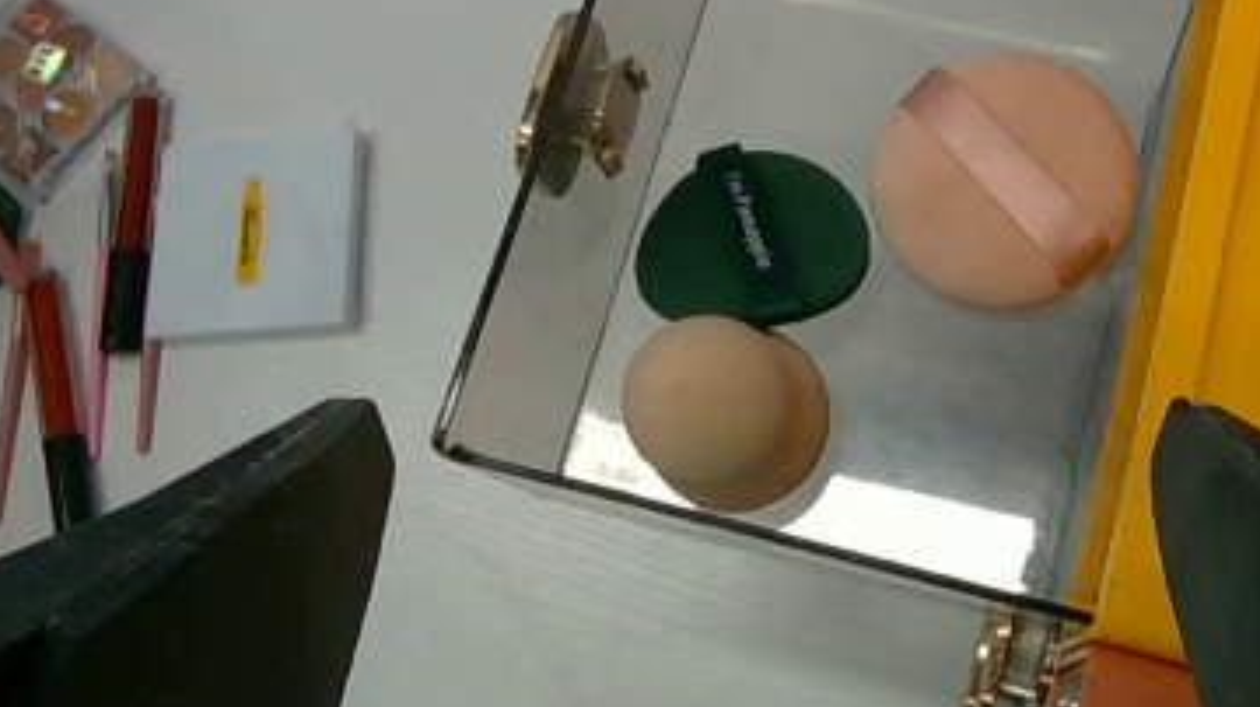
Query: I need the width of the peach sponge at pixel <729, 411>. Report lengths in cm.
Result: 4.3 cm
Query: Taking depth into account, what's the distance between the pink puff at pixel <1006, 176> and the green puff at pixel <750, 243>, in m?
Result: 0.057 m
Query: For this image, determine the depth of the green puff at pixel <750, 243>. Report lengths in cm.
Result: 30.2 cm
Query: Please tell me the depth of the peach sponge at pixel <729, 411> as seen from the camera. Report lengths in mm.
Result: 264 mm
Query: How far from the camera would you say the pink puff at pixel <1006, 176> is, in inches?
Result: 11.7 in
